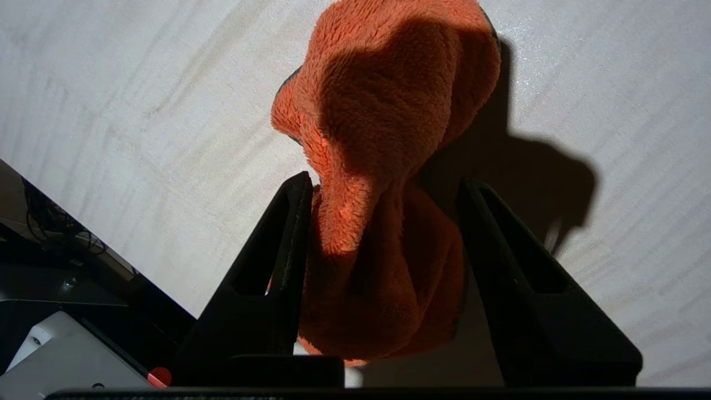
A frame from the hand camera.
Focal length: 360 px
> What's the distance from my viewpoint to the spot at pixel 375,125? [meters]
about 0.081m
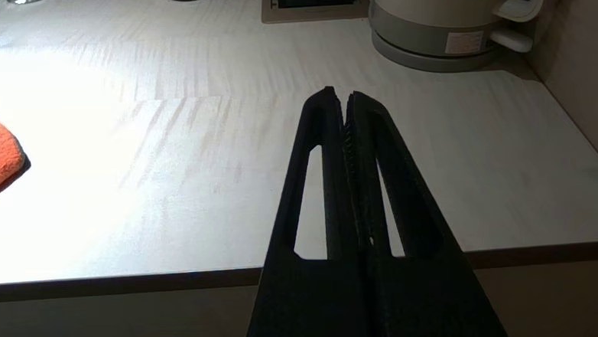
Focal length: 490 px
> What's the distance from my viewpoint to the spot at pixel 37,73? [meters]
about 0.523m
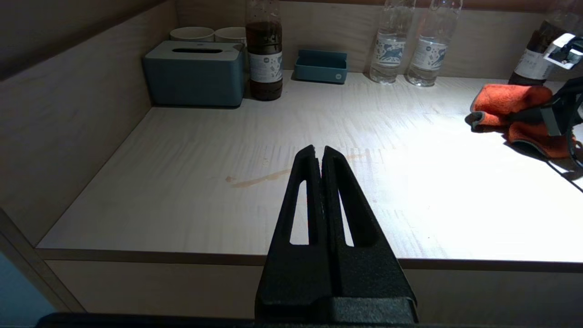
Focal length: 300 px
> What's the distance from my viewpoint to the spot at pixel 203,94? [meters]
about 0.525m
